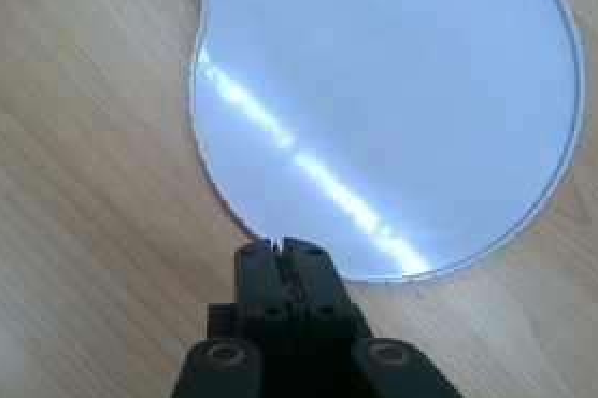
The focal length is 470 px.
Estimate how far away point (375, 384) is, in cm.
6.4
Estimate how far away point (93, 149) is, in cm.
22.0
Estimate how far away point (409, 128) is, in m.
0.204
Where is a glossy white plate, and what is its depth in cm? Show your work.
Position in the image: (386, 106)
Edge pixels: (196, 137), (575, 137)
Size in pixels = 575 − 196 = 379 px
Real size ≈ 16.4 cm
Distance = focal length × real size ÷ size in pixels = 470 × 16.4 ÷ 379 = 20.3 cm
